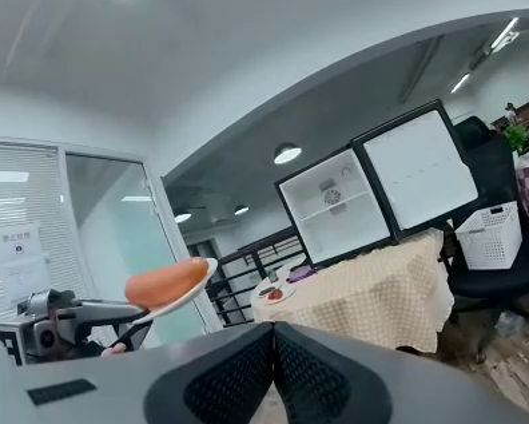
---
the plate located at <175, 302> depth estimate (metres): 0.20
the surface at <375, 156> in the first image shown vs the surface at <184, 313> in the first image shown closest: surface at <375, 156> in the first image shown
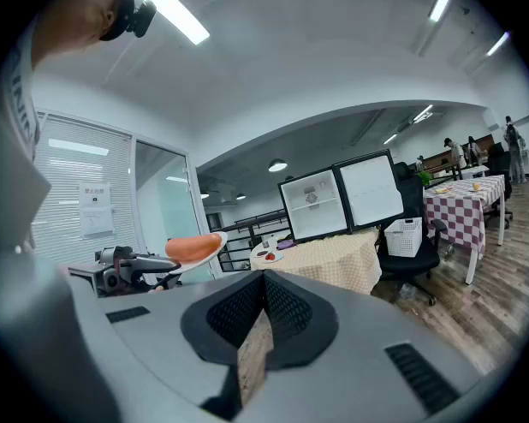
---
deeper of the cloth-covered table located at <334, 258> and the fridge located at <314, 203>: fridge
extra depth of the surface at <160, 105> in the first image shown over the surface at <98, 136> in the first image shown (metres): 0.51
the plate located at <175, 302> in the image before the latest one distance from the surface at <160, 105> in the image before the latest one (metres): 2.71
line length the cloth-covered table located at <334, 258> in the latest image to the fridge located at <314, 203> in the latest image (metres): 0.53
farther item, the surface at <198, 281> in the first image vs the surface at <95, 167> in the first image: surface at <95, 167> in the first image
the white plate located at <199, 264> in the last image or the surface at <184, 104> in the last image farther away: surface at <184, 104> in the last image
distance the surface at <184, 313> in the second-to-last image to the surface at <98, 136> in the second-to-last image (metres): 1.99
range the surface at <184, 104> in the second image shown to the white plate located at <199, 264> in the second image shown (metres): 2.66
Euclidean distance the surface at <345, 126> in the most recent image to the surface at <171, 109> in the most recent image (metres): 3.70
